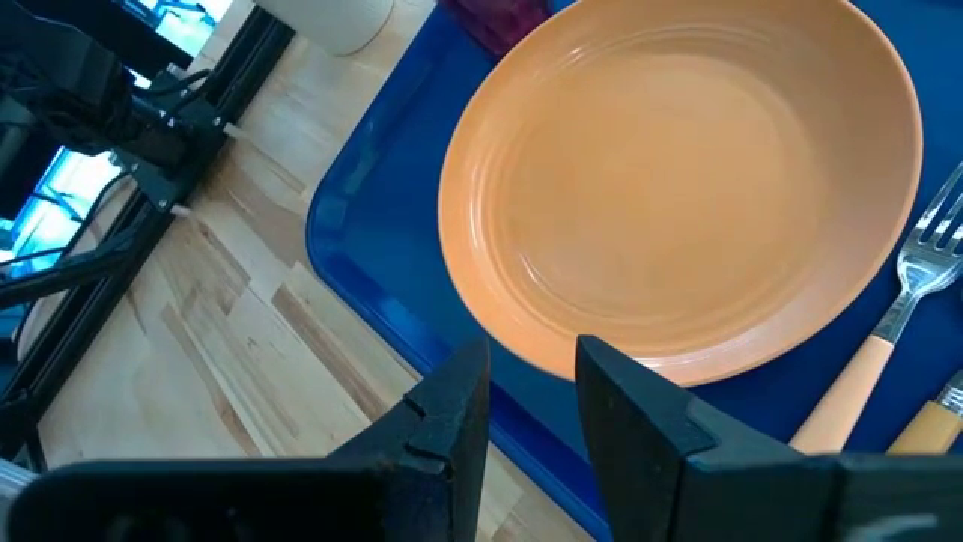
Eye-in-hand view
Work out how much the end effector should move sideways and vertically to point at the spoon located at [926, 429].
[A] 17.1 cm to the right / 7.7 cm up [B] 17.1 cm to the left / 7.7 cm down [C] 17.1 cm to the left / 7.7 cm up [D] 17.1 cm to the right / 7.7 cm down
D
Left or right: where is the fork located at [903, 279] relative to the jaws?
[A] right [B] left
A
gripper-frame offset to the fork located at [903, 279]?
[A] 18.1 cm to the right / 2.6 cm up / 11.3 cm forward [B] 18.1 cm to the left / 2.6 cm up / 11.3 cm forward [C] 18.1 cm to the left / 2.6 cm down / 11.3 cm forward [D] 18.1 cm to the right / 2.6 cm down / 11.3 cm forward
D
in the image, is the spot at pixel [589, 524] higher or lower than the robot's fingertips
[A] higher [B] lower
B
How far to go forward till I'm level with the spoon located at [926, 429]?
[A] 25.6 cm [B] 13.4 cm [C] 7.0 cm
C
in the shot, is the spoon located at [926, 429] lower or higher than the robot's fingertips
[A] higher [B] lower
B
